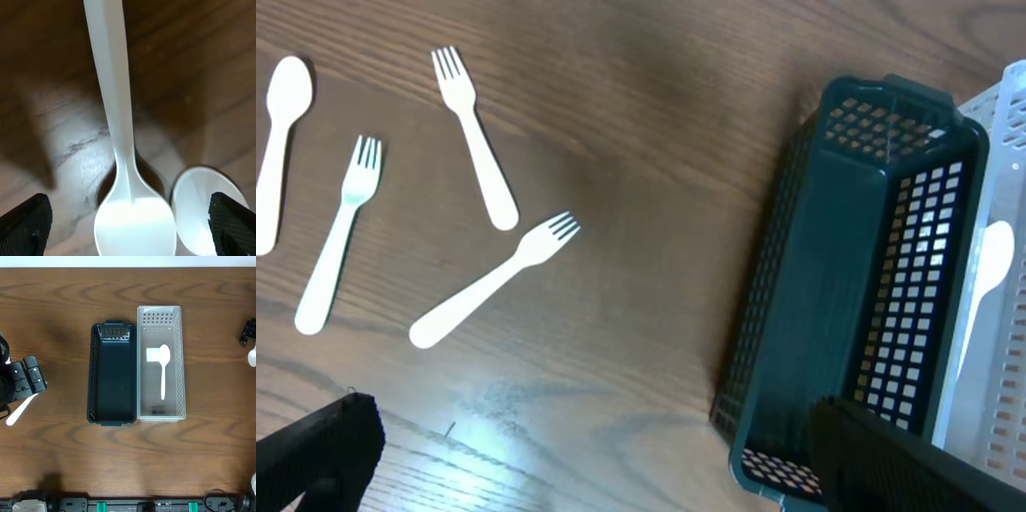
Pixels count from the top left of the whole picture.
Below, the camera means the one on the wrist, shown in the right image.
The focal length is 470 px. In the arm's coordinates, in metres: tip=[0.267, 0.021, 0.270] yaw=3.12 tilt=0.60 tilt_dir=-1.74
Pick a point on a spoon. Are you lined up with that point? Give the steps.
Spoon: pixel (278, 154)
Where the gripper would land if lowered straight down: (552, 347)
Gap right in the picture: about -0.224 m
Gap up in the picture: about 0.150 m
Picture right, in the arm's axes = (cos(yaw), sin(yaw)) = (cos(3.12), sin(3.12)) = (-1.000, 0.022)
Picture up, in the arm's axes = (-sin(yaw), cos(yaw)) = (-0.022, -1.000)
Move = gap right * picture right + gap up * picture up = -0.224 * (-1.000, 0.022) + 0.150 * (-0.022, -1.000) = (0.221, -0.155) m
New position = tip + move = (0.267, 0.021) + (0.221, -0.155) = (0.488, -0.134) m
Distance to move = sqrt(0.221^2 + (-0.155)^2) = 0.270 m
Lined up (within 0.02 m)? 0.270 >= 0.02, so no
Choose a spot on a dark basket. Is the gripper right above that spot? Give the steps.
Dark basket: pixel (858, 270)
Where the gripper would land if lowered straight down: (552, 347)
Gap right in the picture: about 0.264 m
Gap up in the picture: about 0.068 m
Picture right, in the arm's axes = (cos(yaw), sin(yaw)) = (cos(3.12), sin(3.12)) = (-1.000, 0.022)
Picture up, in the arm's axes = (-sin(yaw), cos(yaw)) = (-0.022, -1.000)
Move = gap right * picture right + gap up * picture up = 0.264 * (-1.000, 0.022) + 0.068 * (-0.022, -1.000) = (-0.265, -0.062) m
New position = tip + move = (0.267, 0.021) + (-0.265, -0.062) = (0.002, -0.041) m
Distance to move = sqrt((-0.265)^2 + (-0.062)^2) = 0.272 m
Lined up (within 0.02 m)? 0.272 >= 0.02, so no
